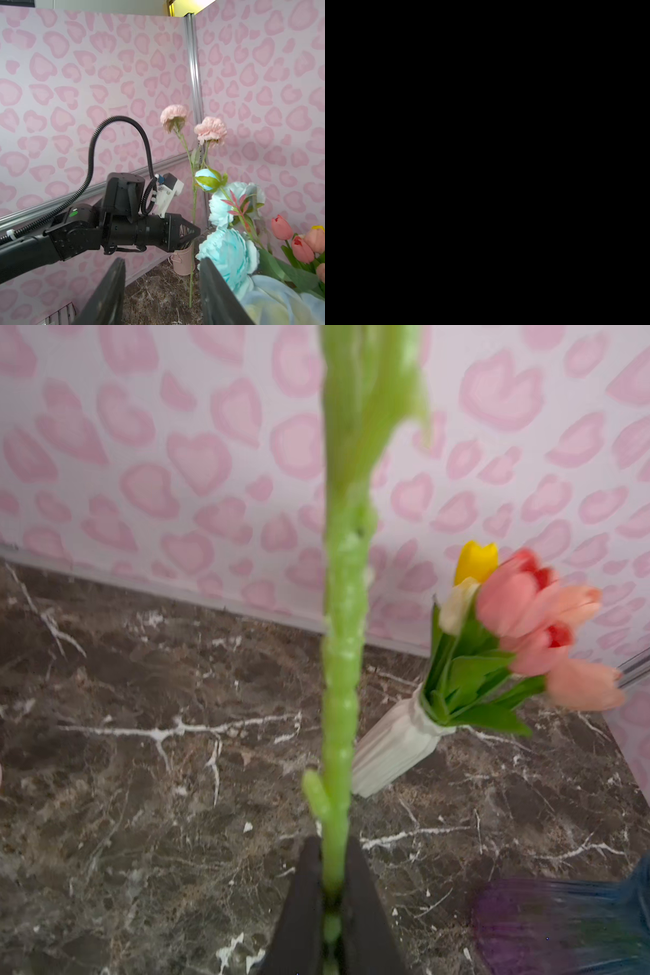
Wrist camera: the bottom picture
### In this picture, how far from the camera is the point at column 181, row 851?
around 14.7 inches

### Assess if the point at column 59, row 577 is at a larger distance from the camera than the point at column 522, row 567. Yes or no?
yes

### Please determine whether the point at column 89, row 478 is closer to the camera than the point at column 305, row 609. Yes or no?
yes

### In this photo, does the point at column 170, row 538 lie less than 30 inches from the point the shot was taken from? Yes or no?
yes

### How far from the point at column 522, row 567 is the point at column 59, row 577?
around 22.0 inches

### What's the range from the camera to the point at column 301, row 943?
around 2.4 inches

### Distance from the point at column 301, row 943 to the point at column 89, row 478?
around 21.2 inches

